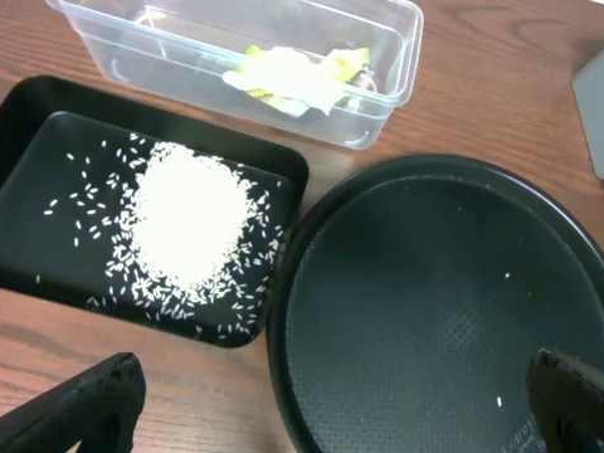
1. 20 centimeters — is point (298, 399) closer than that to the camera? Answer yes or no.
no
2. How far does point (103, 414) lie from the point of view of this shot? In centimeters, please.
That's 8 centimeters.
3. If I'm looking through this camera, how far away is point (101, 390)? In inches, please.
It's roughly 3 inches from the lens.
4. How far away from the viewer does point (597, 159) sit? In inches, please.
The camera is 18 inches from point (597, 159).
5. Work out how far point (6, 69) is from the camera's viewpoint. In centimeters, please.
Roughly 44 centimeters.
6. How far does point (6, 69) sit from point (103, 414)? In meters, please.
Close to 0.48 meters.
